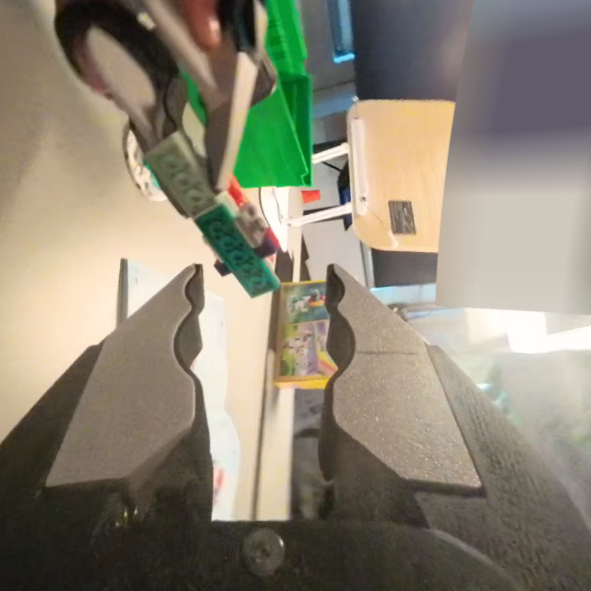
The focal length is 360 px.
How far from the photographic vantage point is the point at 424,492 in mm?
63

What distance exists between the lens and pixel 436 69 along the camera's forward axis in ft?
4.790

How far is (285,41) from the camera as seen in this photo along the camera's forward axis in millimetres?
523

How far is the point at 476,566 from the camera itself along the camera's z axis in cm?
5.1

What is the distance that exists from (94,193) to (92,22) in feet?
0.389

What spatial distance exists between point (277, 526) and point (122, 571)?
0.021 m

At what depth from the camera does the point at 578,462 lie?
13.237ft

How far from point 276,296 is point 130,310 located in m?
0.410

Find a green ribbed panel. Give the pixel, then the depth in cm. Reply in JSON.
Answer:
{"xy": [286, 39], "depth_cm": 52.2}

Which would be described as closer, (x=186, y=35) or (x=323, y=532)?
(x=323, y=532)

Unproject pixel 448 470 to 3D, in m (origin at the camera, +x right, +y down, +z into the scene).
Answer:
(0.026, 0.031, 0.066)

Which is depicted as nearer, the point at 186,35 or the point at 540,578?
the point at 540,578

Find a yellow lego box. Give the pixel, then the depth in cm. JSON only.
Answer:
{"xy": [301, 336], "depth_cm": 62.2}

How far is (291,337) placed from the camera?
0.625 meters

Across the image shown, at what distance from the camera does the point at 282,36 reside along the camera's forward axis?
1.688 ft

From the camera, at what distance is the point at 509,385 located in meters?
4.842

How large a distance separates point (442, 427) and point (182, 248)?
31.3 cm

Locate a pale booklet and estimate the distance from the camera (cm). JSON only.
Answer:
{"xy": [137, 289], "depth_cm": 26.7}

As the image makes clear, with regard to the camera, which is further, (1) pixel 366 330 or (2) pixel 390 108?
(2) pixel 390 108

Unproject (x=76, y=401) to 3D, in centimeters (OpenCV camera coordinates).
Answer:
(-4.7, 2.3, 7.4)

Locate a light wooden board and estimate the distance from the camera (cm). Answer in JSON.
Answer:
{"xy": [400, 172], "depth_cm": 66.9}
